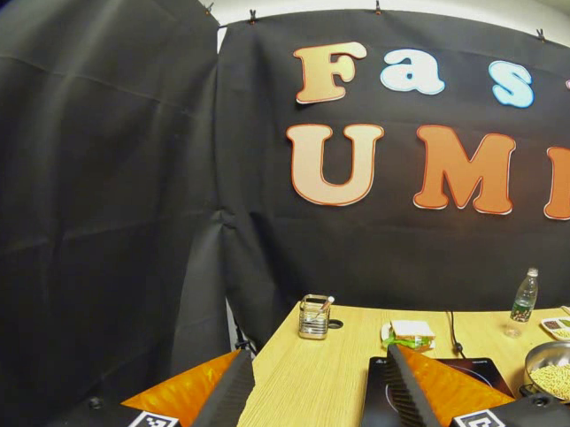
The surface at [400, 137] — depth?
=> 85.8 centimetres
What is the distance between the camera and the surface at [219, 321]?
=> 95.4 centimetres
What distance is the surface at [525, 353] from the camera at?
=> 42.6 centimetres
